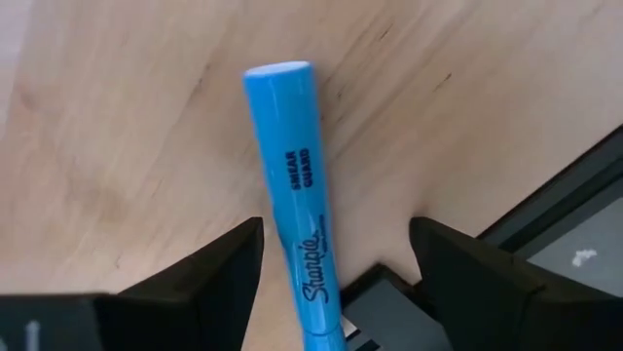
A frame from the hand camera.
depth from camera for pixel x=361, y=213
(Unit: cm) It's 10.9 cm away.
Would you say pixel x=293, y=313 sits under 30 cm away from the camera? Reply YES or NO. YES
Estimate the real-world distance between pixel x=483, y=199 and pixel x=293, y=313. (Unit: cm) I'd say 8.9 cm.
